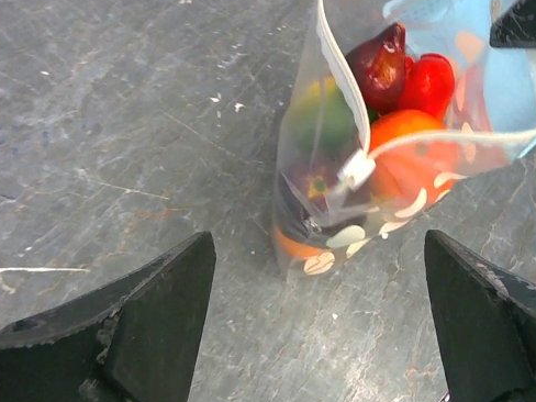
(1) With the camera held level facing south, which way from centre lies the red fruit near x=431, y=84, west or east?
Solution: West.
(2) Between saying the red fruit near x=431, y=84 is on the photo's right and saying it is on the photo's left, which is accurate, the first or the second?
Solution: The first.
